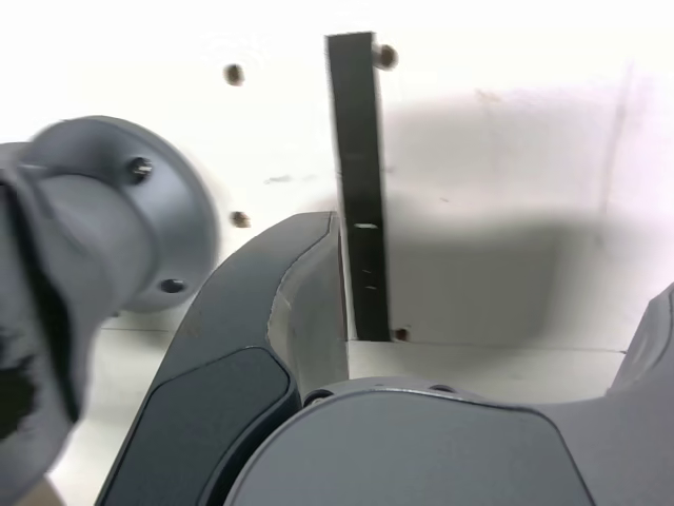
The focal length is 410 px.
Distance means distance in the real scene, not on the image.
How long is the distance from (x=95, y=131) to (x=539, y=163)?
0.192 meters

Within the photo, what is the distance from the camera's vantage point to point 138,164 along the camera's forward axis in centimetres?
18.4

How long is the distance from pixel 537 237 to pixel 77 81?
0.220m

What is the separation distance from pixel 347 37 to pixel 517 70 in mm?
66

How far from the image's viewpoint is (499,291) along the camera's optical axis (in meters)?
0.198

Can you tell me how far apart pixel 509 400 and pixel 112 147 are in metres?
0.241

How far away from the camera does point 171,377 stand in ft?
0.238

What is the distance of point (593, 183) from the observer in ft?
0.552

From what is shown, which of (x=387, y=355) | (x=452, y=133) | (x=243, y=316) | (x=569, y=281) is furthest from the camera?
(x=387, y=355)

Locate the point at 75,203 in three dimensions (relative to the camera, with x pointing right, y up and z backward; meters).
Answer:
(-0.103, 0.020, -0.162)

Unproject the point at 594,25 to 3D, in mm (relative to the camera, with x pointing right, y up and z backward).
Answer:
(92, 80, -144)

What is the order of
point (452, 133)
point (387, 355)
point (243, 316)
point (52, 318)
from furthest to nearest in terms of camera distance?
point (387, 355)
point (452, 133)
point (52, 318)
point (243, 316)

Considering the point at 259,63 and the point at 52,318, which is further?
the point at 259,63

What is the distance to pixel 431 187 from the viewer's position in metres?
0.181

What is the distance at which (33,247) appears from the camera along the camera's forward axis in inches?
5.18

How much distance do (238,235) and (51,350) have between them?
9.5cm

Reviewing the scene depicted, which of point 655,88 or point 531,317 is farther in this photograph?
point 531,317

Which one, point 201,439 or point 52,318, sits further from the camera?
point 52,318

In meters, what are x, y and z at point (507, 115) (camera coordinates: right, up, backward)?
(0.069, 0.055, -0.162)

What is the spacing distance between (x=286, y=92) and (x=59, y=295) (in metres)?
0.116

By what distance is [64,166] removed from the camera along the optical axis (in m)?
0.182

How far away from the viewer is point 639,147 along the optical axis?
6.27 inches

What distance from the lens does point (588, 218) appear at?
0.575ft
